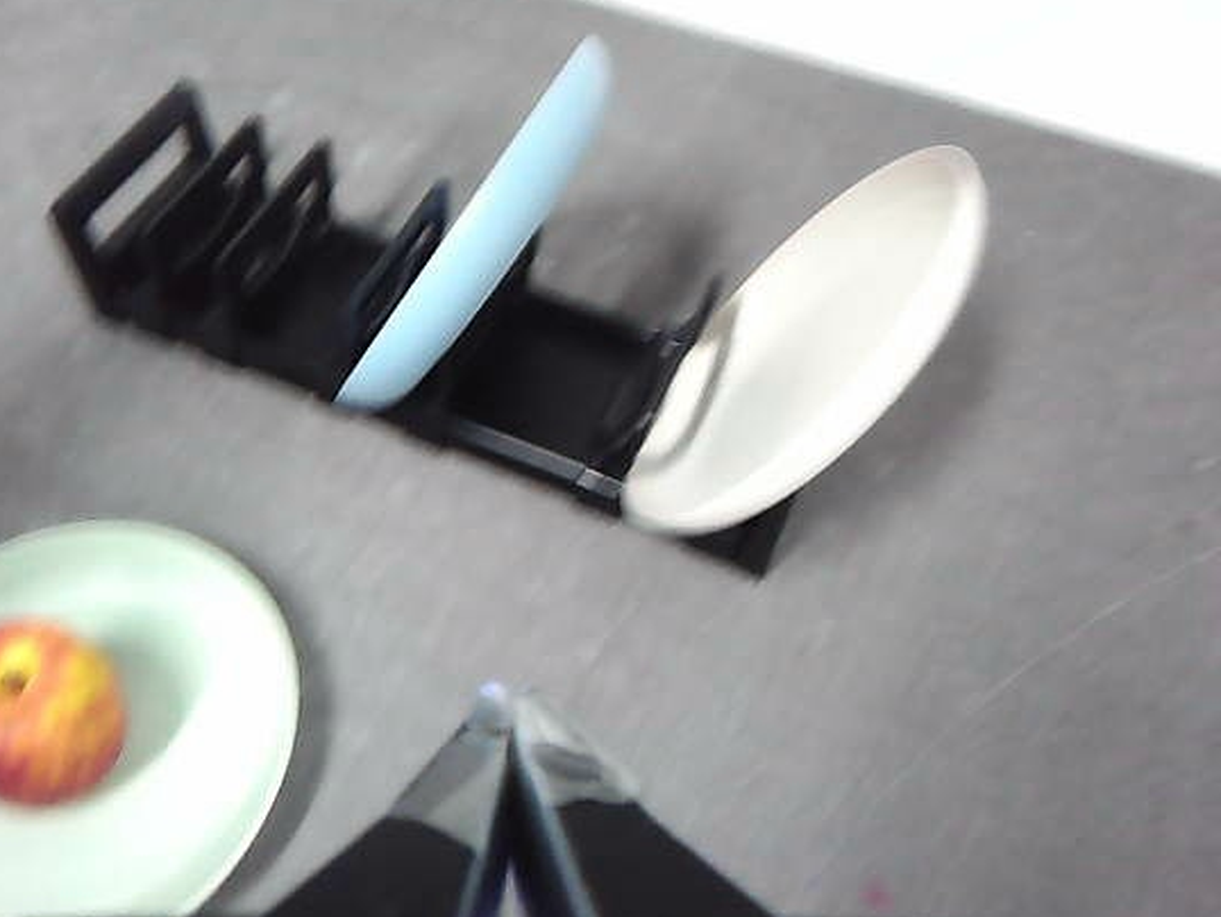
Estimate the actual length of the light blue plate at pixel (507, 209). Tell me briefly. Around 7.2 inches, longest side.
